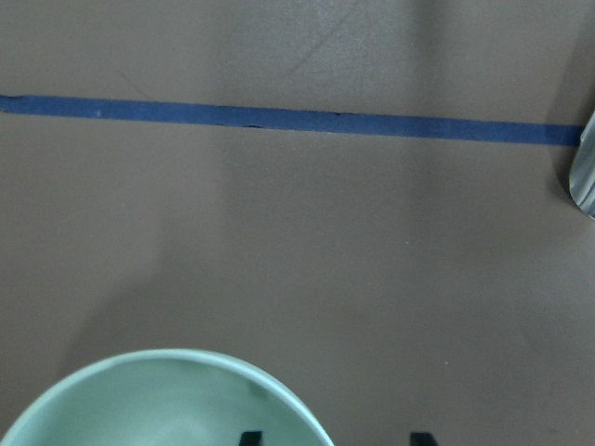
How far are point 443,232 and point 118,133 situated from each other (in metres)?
0.165

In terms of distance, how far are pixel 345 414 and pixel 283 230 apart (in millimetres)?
91

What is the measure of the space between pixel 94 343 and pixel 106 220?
0.194ft

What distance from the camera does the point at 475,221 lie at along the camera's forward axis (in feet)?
0.669

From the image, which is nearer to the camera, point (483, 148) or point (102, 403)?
point (102, 403)

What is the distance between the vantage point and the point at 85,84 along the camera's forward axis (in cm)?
21.3

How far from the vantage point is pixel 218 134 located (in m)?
0.210

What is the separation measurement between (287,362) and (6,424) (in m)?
0.139

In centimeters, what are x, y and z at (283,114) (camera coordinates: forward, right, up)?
(20.9, -0.8, 5.2)

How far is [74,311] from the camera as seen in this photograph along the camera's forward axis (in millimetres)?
207

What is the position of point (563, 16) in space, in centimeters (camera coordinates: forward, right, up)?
(20.7, 12.9, 10.0)

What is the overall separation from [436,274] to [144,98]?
165mm

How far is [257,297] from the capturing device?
0.205 m

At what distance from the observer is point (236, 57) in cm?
21.2

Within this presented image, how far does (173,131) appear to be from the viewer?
0.691 feet

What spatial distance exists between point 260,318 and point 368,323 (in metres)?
0.051

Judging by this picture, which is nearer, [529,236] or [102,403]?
[102,403]

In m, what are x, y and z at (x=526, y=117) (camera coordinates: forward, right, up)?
(0.205, 0.109, 0.050)

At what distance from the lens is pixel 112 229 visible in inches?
8.22

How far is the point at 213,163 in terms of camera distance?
0.209m

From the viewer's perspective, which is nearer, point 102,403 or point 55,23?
point 102,403
